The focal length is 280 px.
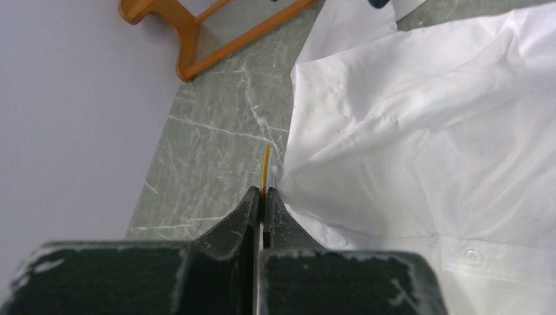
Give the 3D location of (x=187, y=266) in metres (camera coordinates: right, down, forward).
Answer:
(-0.010, 0.013, 0.033)

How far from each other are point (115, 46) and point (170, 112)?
0.158m

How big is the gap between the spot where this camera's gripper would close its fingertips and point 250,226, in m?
0.057

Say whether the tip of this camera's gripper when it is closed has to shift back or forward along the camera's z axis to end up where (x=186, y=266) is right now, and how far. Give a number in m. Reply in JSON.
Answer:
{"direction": "back", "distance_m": 0.116}

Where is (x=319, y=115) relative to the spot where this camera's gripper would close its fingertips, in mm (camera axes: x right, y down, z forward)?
(31, -43, 18)

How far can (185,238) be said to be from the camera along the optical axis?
43.7 centimetres

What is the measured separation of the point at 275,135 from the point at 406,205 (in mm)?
217

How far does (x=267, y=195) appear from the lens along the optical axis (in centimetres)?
12.7

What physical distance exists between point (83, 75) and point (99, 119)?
0.078 metres

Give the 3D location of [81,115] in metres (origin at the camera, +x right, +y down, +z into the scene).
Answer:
(-0.337, -0.076, 0.482)

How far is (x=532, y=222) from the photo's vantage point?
0.695 feet

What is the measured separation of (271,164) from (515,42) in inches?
10.81

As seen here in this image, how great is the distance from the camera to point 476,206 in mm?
234

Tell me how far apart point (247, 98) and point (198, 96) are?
143 millimetres

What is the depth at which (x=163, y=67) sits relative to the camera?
0.608m

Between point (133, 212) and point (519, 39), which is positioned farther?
point (133, 212)

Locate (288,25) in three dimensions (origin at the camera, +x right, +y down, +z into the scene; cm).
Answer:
(1.9, -23.2, 49.0)

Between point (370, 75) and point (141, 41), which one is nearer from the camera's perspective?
point (370, 75)

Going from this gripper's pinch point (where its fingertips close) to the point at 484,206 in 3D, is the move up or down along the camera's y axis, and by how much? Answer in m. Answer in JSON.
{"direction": "down", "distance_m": 0.021}

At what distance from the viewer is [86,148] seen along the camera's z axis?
48.8cm

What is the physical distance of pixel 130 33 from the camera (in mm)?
550

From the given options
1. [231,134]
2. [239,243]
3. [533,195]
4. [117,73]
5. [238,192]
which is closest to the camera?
[239,243]

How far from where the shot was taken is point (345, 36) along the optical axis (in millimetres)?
388

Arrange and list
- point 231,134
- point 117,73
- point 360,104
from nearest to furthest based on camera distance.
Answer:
point 360,104
point 231,134
point 117,73

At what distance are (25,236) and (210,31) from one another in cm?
51.1

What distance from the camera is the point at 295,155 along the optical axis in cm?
16.0
